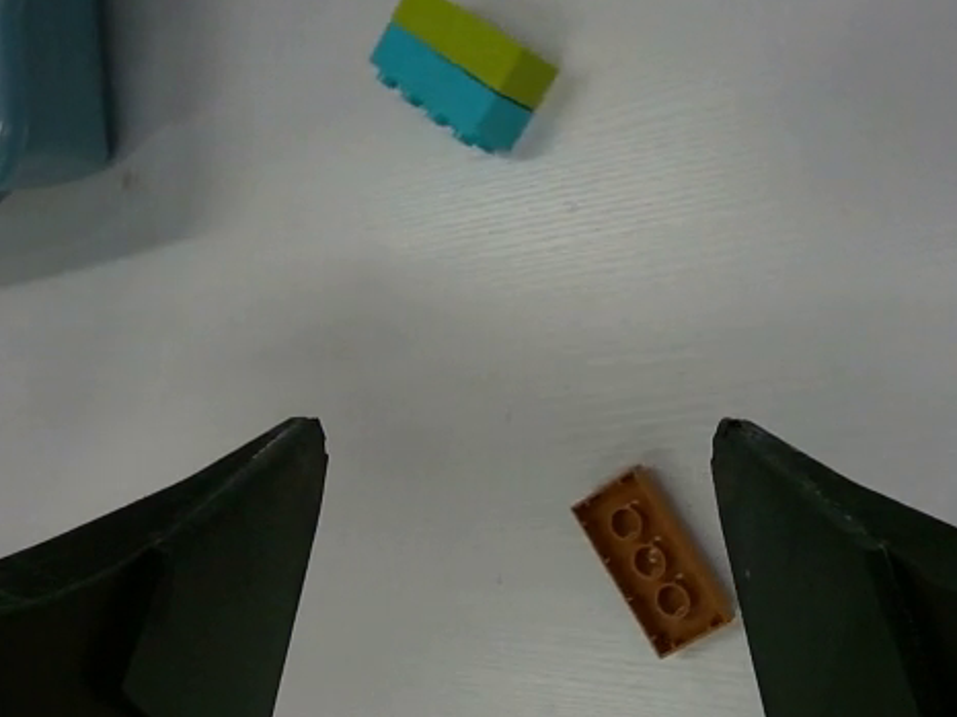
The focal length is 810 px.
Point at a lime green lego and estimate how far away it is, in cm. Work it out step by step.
Pixel: (473, 44)
Edge pixels: (458, 66), (488, 22)
Size in the image = √((488 - 458)² + (66 - 22)²) = 53 px
Physical size ≈ 2.0 cm
Depth = focal length × physical size / size in the image = 810 × 2.0 / 53 = 30.6 cm
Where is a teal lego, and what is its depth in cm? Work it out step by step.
Pixel: (483, 120)
Edge pixels: (376, 49), (516, 139)
Size in the image = √((516 - 376)² + (139 - 49)²) = 166 px
Physical size ≈ 6.9 cm
Depth = focal length × physical size / size in the image = 810 × 6.9 / 166 = 33.7 cm
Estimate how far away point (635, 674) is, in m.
0.308
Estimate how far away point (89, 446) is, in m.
0.466
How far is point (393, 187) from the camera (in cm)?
36.6
